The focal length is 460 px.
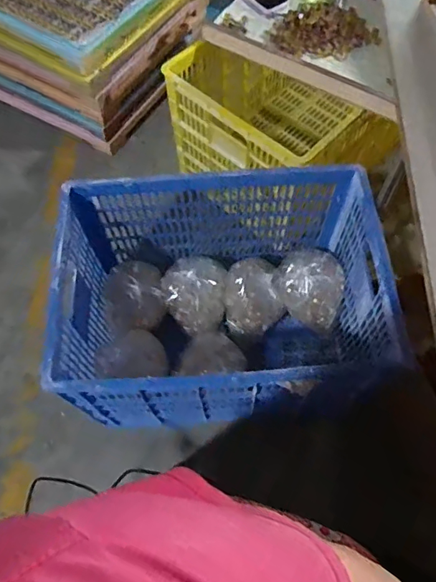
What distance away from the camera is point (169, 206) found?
3.524 ft

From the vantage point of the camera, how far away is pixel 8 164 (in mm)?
1731

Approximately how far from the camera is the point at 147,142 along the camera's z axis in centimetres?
148.8

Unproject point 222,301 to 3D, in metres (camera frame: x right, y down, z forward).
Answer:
(0.010, 0.028, 1.170)

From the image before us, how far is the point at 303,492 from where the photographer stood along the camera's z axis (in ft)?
3.498

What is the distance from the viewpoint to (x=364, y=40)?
114.2 cm

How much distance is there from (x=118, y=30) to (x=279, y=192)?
65.9cm

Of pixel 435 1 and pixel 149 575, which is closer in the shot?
pixel 149 575

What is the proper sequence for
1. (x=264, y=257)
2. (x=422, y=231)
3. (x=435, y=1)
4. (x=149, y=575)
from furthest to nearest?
1. (x=264, y=257)
2. (x=435, y=1)
3. (x=422, y=231)
4. (x=149, y=575)

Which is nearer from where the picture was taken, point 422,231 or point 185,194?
point 422,231

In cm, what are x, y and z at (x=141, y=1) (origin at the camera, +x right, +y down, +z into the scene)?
(-21.2, -80.2, 130.1)

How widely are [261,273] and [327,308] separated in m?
0.184

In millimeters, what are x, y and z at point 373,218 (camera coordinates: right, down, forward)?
(309, -144, 926)

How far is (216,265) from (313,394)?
1.278ft

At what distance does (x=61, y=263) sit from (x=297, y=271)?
0.552 meters

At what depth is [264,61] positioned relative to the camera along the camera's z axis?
100.0 centimetres

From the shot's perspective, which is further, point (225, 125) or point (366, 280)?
point (225, 125)

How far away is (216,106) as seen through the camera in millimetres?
1125

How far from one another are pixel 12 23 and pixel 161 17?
43.0 cm

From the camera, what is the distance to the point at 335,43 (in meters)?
1.139

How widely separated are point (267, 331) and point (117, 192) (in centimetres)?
49.9

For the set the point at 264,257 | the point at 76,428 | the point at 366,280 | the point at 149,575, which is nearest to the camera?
the point at 149,575

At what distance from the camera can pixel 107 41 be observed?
4.091 ft
